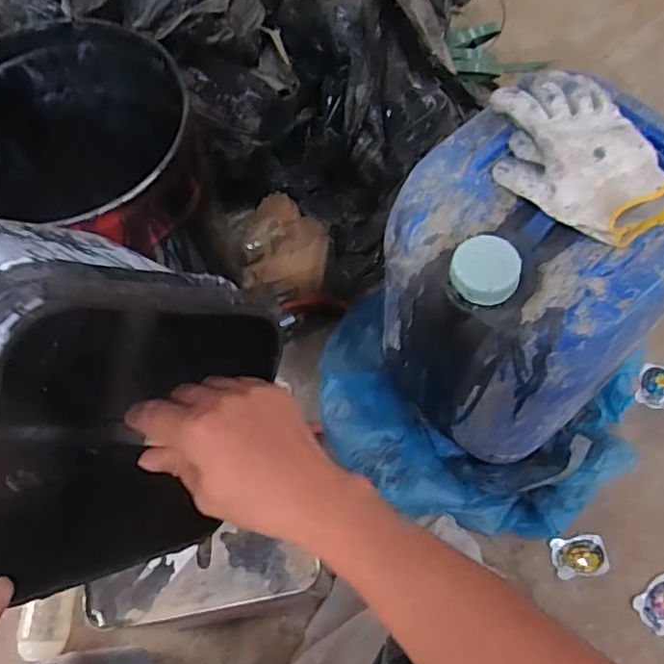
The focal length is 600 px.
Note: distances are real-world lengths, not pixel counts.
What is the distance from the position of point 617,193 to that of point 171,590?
1.873 ft

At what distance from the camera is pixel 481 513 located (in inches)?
31.28

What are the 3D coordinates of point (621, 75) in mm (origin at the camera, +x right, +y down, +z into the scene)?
(558, -492, 1154)

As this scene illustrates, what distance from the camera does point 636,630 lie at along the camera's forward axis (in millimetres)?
728

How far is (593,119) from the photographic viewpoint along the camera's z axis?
0.56 metres

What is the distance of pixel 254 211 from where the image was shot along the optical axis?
3.300ft

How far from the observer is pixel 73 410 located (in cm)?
57.6

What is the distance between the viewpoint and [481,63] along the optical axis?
1.07 m

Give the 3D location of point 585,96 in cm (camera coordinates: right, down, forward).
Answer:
(24.0, -22.1, 56.7)

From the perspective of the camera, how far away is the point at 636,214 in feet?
1.67

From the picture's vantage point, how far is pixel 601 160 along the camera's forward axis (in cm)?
54.0

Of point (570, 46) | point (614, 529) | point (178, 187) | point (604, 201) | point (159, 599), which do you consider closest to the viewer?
point (604, 201)

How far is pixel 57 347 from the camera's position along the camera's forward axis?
0.54 m

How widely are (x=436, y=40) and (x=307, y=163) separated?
10.43 inches

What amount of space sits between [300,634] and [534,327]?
20.61 inches

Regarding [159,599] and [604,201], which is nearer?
[604,201]

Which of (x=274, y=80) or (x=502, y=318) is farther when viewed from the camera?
(x=274, y=80)

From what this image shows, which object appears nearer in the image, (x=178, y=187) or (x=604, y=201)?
(x=604, y=201)

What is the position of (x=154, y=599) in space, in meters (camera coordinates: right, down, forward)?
(-0.177, 0.269, 0.595)

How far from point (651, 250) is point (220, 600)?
52.4 centimetres

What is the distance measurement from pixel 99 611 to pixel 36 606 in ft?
0.82

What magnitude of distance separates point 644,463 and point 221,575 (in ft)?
2.03

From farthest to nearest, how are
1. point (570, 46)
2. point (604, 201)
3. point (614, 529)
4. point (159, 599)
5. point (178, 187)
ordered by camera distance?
point (570, 46) → point (614, 529) → point (178, 187) → point (159, 599) → point (604, 201)
